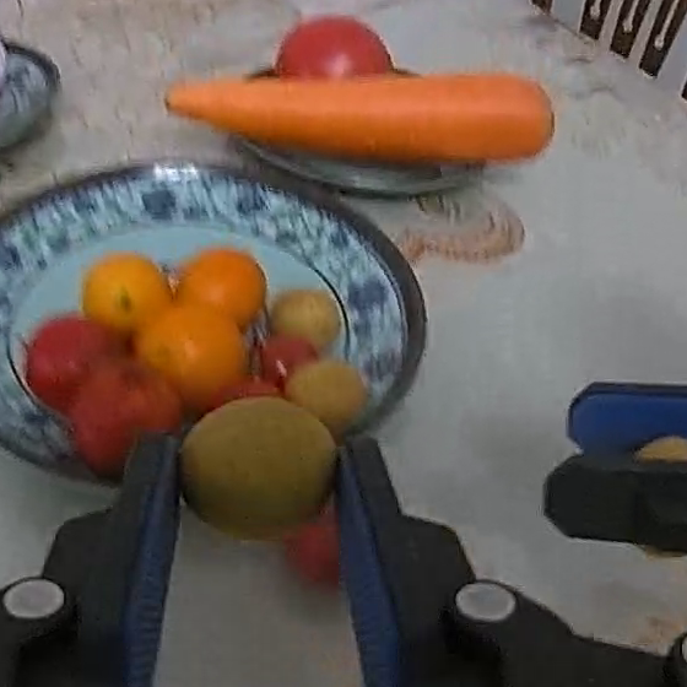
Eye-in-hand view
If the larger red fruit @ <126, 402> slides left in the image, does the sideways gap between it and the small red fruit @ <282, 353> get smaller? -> no
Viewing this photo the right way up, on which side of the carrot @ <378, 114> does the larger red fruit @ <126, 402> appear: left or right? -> left
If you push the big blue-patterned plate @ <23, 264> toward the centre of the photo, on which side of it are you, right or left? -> left
